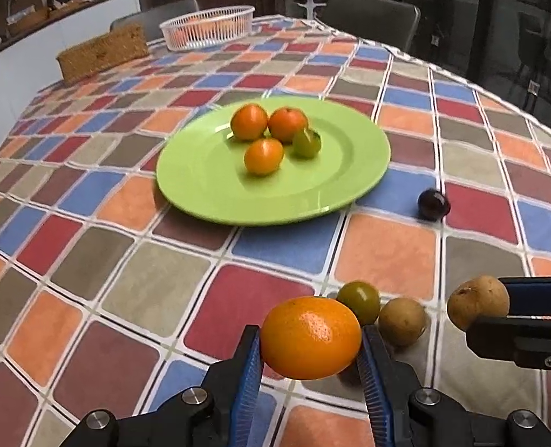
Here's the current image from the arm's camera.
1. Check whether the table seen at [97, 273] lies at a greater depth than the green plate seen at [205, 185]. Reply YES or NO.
NO.
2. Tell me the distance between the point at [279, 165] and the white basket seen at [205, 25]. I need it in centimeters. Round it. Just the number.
64
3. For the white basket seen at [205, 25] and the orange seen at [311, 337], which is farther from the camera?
white basket
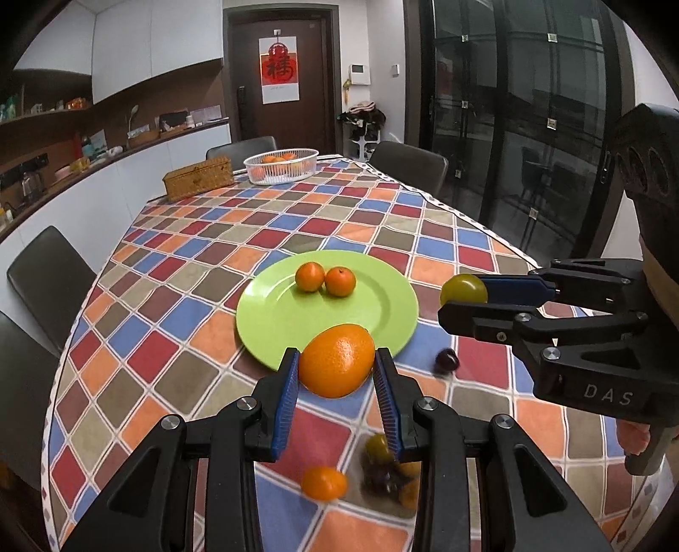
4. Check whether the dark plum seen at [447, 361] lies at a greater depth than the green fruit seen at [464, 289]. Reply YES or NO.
YES.
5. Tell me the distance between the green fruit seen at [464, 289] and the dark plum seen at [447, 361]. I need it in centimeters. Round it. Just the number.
14
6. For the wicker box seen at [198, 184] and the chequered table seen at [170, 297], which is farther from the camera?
wicker box
